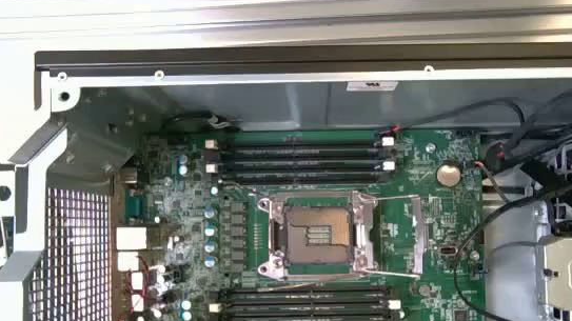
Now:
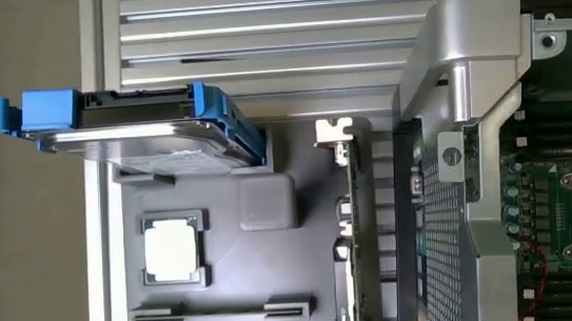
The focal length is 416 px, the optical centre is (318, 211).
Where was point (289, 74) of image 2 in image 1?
hidden
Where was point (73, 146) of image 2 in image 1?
out of view
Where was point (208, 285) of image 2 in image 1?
out of view
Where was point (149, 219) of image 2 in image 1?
out of view
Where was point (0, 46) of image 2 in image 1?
out of view
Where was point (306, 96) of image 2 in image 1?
hidden
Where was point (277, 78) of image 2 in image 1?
hidden
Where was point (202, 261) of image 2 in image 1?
out of view
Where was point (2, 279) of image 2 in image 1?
out of view
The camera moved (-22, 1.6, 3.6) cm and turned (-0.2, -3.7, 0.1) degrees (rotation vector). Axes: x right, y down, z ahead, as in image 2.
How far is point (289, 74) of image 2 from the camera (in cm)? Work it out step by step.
In image 1: hidden, so can't triangulate
Depth by eye ≈ 35.9 cm
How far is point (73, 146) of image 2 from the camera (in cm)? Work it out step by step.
In image 1: out of view, so can't triangulate
Depth by eye ≈ 22.7 cm
